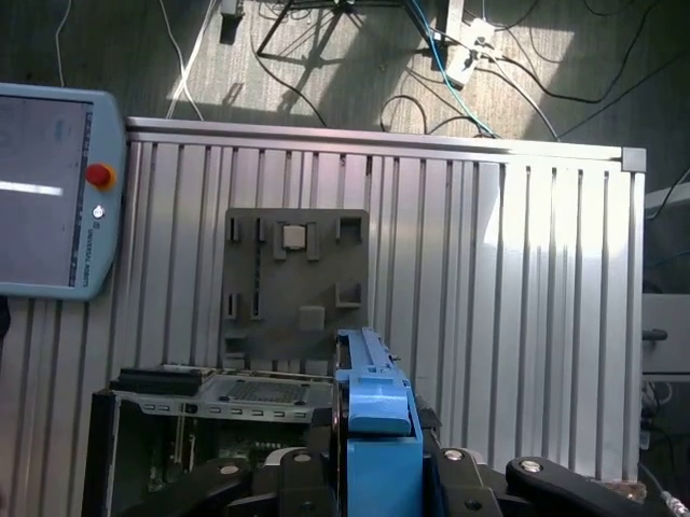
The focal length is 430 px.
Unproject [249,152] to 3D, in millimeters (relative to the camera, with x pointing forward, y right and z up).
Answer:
(634, -138, 165)

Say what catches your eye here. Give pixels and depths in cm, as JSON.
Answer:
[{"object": "open computer case", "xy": [151, 430], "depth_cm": 57.9}, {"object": "grey fixture plate", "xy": [298, 279], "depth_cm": 61.4}, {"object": "slatted metal table", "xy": [518, 270], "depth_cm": 63.3}]

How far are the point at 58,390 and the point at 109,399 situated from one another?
0.242 metres

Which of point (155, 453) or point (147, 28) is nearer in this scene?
point (155, 453)

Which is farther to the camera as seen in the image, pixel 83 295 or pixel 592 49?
pixel 592 49

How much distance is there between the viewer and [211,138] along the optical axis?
2.078 feet

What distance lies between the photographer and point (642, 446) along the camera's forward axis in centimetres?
141.7

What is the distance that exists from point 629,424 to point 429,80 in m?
1.264

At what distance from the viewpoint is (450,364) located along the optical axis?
2.042 ft

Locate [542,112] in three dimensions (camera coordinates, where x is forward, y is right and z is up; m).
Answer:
(1.519, 0.717, 0.540)

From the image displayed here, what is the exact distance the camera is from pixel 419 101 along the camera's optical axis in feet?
4.956

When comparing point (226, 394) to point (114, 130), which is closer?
point (226, 394)

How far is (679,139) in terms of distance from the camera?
1518 mm

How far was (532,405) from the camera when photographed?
622 mm

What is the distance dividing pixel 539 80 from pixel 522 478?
1719 mm

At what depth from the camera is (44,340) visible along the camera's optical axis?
61.4cm

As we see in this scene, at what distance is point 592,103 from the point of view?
4.995 ft

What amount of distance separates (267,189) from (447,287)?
301 millimetres
